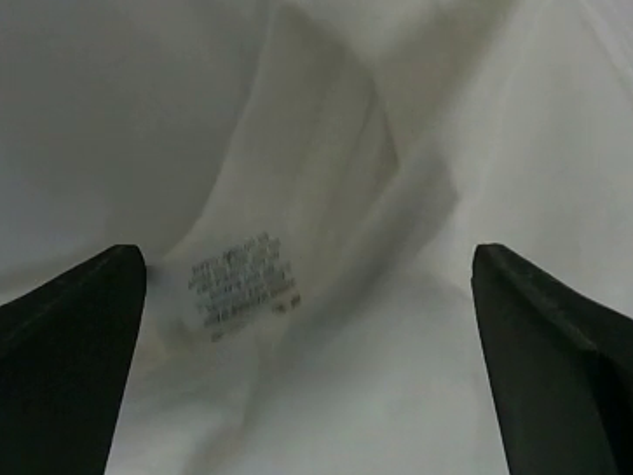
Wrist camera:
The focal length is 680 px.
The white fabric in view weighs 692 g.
The point at (131, 309) is less than 7cm from camera, true? (Y/N)
N
What distance is the point at (344, 145) from the camera at? Give it in cm.
17.3cm
What's the depth of the point at (365, 88) in this frame? Give it in cm.
16.7cm
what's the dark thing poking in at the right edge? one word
Gripper
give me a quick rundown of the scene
Close-up of pale, whitish fabric with soft folds filling the frame. A small block of dark, blurry print sits left of centre, and two black gripper fingers come in from the left and right edges. The image is dim and soft.
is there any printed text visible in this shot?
Yes, there is.
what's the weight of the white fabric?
The white fabric weighs 692 g.
